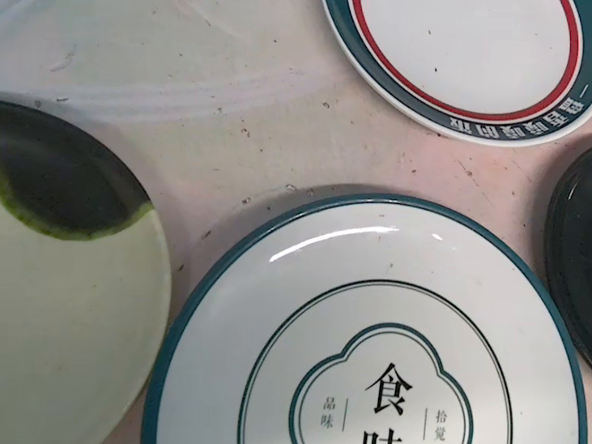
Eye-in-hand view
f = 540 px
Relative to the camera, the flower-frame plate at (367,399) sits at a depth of 9.5 in.
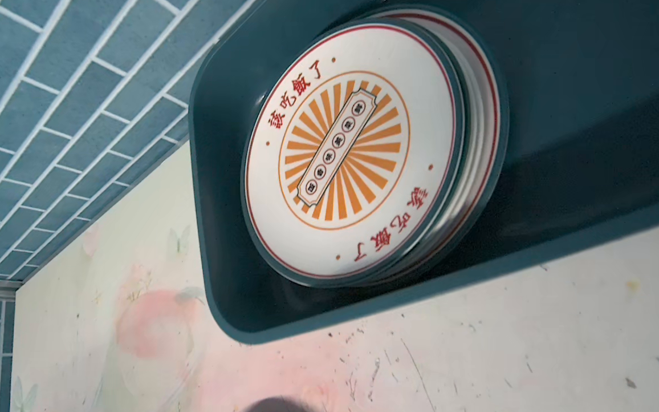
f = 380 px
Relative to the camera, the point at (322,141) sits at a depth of 12.0 in.
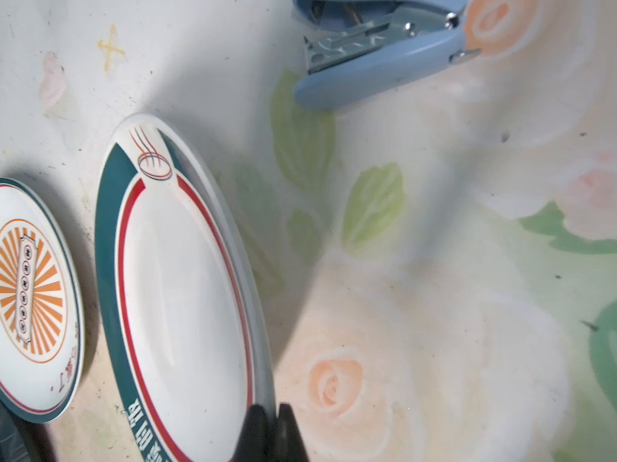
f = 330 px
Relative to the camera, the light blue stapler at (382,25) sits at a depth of 4.6 in.
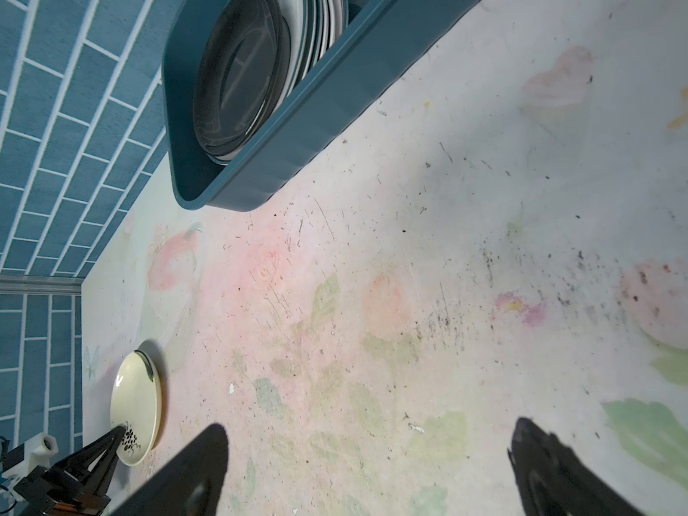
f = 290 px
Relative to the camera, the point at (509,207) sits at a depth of 7.1 in.
